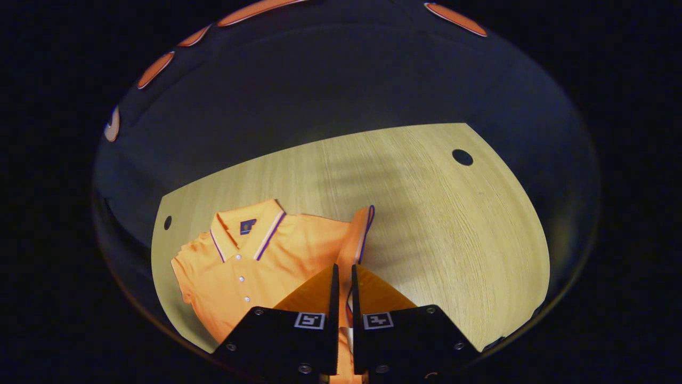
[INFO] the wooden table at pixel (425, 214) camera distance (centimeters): 25
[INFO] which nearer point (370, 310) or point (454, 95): point (370, 310)
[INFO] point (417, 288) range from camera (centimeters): 19
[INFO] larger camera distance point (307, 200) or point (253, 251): point (307, 200)
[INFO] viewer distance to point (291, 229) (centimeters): 26
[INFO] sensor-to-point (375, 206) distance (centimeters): 27
